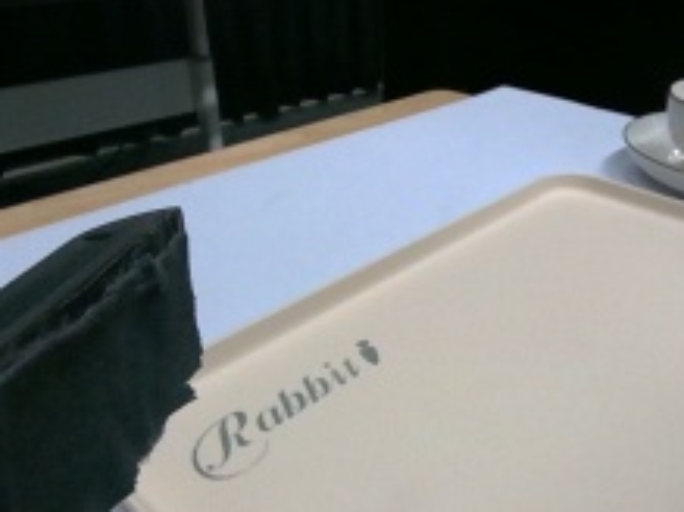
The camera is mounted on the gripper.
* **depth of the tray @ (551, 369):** 12.3 inches
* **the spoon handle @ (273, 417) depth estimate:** Spoon handle not found
